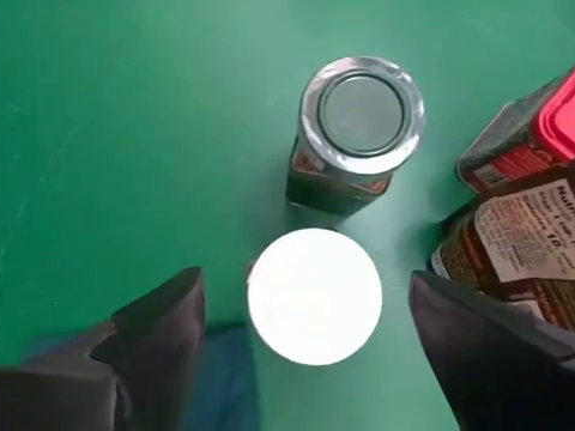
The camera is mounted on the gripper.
Of the two objects the green-lidded jar seen at 361,114 and the dark sachet, which is at the greater distance from the gripper's fingertips?
Answer:
dark sachet
which is closer to the gripper's fingertips, the white-capped jar seen at 314,297 or the pink-red cube packet? give the object's name.
Answer:
white-capped jar
